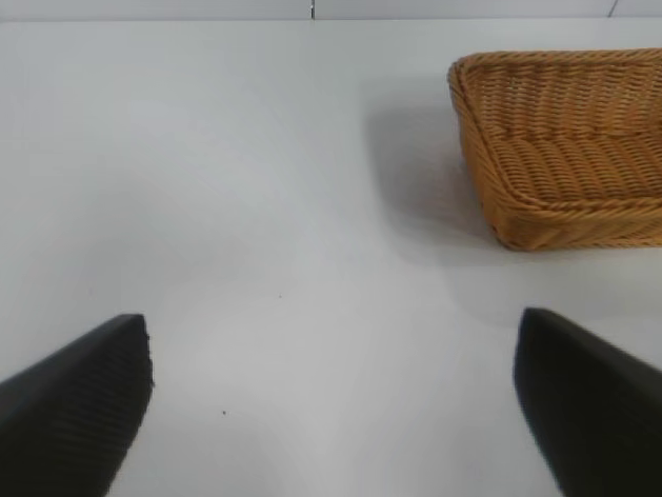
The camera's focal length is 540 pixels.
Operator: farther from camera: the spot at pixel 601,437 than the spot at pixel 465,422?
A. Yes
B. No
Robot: B.
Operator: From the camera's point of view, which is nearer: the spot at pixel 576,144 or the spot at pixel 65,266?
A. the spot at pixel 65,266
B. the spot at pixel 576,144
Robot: A.
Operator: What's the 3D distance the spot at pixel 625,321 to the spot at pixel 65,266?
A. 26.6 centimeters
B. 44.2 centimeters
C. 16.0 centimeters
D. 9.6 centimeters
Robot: B.
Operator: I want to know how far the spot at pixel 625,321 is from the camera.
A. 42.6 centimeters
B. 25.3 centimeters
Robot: A.
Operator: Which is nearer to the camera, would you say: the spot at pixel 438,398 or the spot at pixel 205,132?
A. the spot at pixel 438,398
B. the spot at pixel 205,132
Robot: A.
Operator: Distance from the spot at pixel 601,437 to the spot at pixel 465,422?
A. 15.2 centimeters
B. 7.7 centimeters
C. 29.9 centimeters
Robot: C.
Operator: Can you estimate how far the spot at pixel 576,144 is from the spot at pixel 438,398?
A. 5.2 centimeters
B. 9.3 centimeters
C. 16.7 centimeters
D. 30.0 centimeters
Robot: D.
